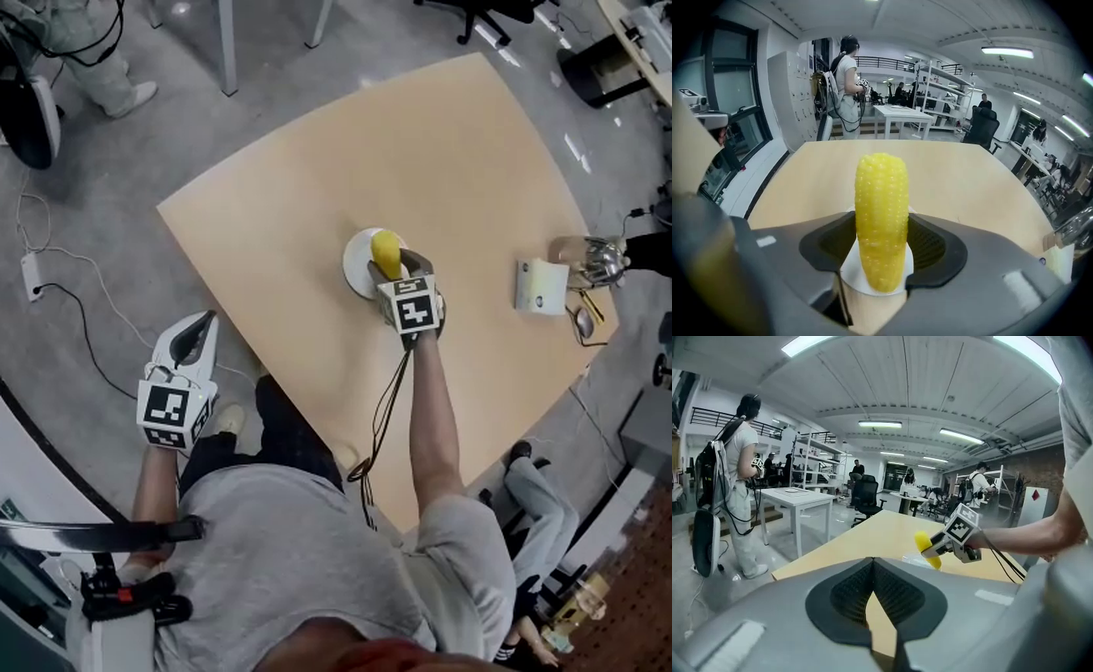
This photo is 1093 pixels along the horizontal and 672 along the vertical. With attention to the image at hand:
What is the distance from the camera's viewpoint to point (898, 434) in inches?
151.77

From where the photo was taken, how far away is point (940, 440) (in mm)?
3716

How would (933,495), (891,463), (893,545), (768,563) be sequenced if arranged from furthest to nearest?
1. (891,463)
2. (933,495)
3. (768,563)
4. (893,545)

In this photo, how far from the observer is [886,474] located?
513.3 centimetres

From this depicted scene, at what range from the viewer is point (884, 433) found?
3.914 meters

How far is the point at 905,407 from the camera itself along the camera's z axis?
2208 millimetres

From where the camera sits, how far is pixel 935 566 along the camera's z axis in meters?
0.352

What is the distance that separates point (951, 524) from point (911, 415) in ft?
9.455

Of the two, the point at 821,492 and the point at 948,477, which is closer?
the point at 821,492

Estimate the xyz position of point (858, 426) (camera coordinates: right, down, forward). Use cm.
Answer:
(-77.8, -271.9, 352.4)

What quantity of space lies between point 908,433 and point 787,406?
3692 millimetres

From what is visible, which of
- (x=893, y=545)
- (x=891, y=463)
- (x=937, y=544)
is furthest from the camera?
(x=891, y=463)

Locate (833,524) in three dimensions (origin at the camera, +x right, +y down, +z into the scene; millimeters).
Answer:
(-1022, 431, 2305)

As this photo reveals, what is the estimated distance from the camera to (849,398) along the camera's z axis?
2022 millimetres

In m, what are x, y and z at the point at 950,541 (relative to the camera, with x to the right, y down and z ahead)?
(0.191, 0.105, 0.298)

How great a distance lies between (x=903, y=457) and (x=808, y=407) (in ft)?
13.201

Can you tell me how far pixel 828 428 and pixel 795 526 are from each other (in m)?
3.859

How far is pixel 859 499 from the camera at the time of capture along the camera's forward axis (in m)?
2.233

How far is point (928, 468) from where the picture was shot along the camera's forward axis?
16.267 ft

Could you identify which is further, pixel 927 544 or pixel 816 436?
pixel 816 436

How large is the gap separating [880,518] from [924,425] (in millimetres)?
3369

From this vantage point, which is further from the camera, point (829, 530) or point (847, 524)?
point (847, 524)

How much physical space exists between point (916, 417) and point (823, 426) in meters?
2.839
